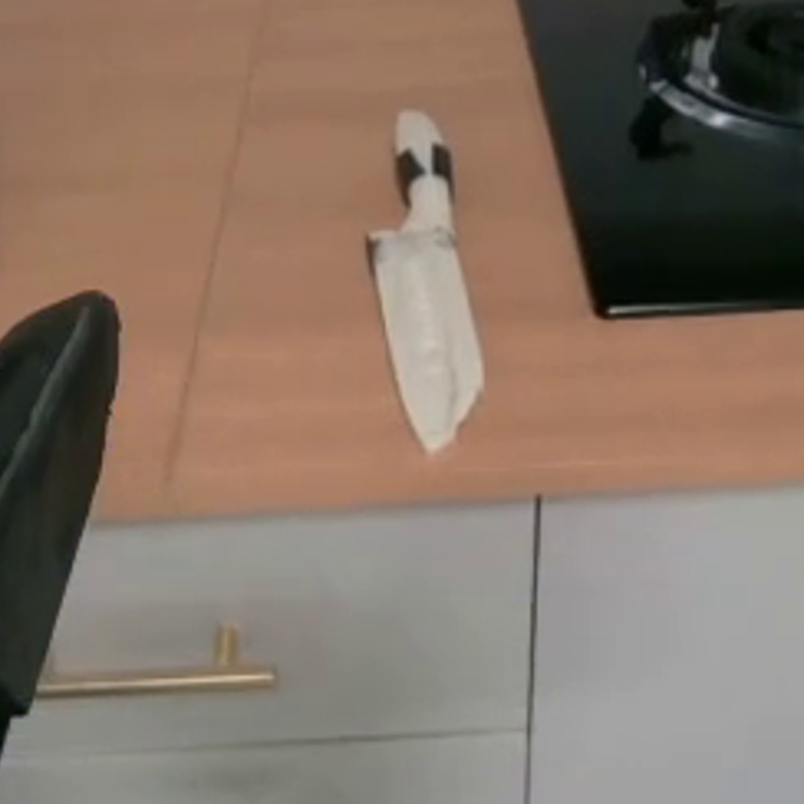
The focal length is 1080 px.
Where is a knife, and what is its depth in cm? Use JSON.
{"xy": [430, 308], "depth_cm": 51.2}
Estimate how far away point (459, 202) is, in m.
0.598
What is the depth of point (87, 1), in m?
0.822
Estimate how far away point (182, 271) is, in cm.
55.6
